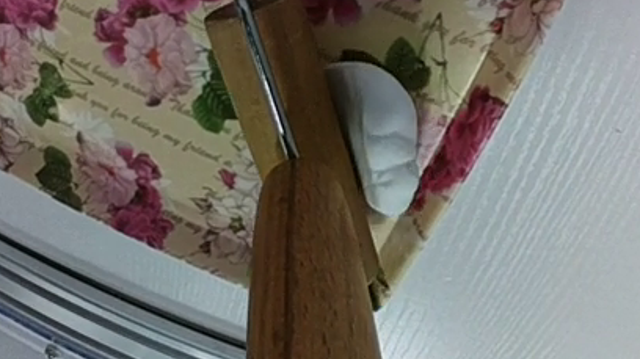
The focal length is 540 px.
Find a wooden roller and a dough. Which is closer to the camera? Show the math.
Wooden roller: pixel (300, 212), depth ≈ 12.9 cm
Dough: pixel (374, 134), depth ≈ 16.7 cm
Depths: 12.9 < 16.7
Closer: wooden roller
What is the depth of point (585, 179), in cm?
18.4
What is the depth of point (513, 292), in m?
0.22
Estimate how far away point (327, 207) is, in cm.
13.2
